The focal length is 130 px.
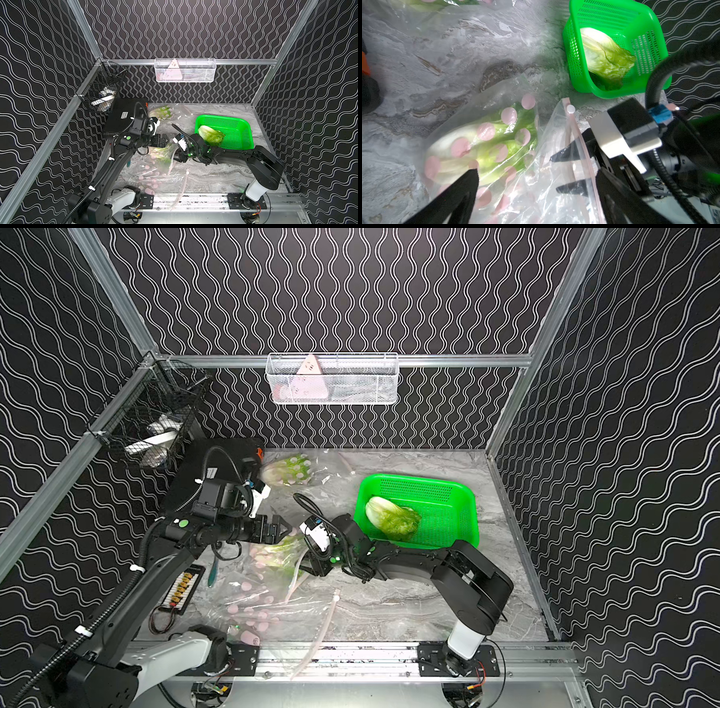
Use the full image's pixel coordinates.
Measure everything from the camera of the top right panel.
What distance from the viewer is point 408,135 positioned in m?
0.220

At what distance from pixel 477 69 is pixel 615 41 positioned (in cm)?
49.7

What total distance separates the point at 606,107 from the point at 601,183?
1.238 ft

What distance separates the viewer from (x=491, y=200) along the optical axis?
204 millimetres

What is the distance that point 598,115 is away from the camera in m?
0.124

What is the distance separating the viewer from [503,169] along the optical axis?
217mm

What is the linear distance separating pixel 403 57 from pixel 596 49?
0.412 metres

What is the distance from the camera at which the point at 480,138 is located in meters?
0.213

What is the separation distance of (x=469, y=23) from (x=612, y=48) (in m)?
0.359

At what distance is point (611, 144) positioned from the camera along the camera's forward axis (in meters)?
0.111

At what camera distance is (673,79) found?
57.1 centimetres

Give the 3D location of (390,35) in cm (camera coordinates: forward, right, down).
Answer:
(23.1, -27.3, -12.1)

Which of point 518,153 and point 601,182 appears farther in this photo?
point 518,153

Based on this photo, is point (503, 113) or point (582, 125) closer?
point (503, 113)

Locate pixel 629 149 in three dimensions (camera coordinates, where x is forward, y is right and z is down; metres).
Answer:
(0.113, 0.082, 0.037)

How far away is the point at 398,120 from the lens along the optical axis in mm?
218

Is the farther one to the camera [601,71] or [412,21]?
[601,71]

